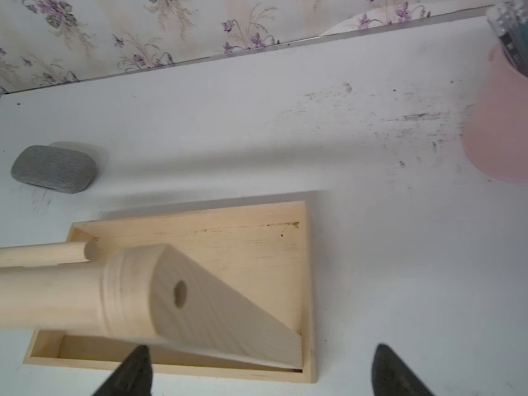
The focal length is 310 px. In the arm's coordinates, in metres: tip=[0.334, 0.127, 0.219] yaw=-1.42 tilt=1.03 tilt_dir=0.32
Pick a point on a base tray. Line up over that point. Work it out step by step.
Base tray: pixel (250, 243)
Where the gripper would land: (323, 378)
Gap right in the image ≈ -0.068 m
Gap up in the image ≈ 0.124 m
Image right, in the arm's axes = (cos(yaw), sin(yaw)) = (cos(-1.42), sin(-1.42)) = (0.150, -0.989)
Image up, in the arm's axes = (-sin(yaw), cos(yaw)) = (0.989, 0.150)
Move = gap right * image right + gap up * image up = -0.068 * (0.150, -0.989) + 0.124 * (0.989, 0.150) = (0.112, 0.086) m
Goal = tip + move = (0.334, 0.127) + (0.112, 0.086) = (0.446, 0.213) m
Distance to move = sqrt(0.112^2 + 0.086^2) = 0.141 m
Already lined up (within 0.02 m)? 0.141 >= 0.02, so no
